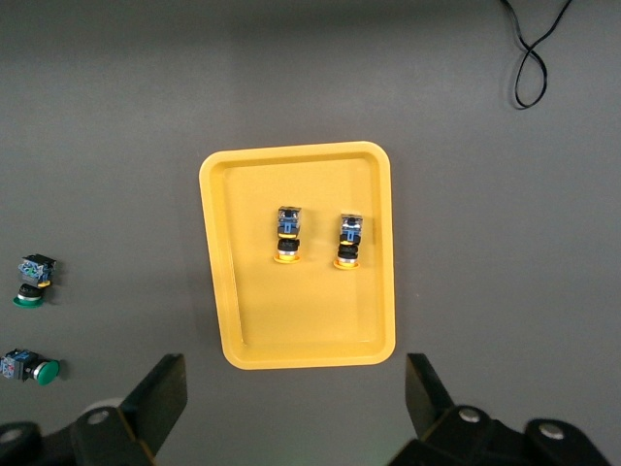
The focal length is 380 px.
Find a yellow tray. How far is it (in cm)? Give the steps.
Pixel: (307, 313)
Endpoints: (292, 147), (307, 366)
Apparent size = √((307 − 292)² + (366 − 147)²) = 220 px
Actual size ≈ 33.0 cm
Distance from the camera = focal length × actual size / apparent size = 380 × 33.0 / 220 = 57.0 cm
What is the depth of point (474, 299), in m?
0.575
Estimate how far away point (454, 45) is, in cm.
50.2
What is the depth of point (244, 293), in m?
0.589
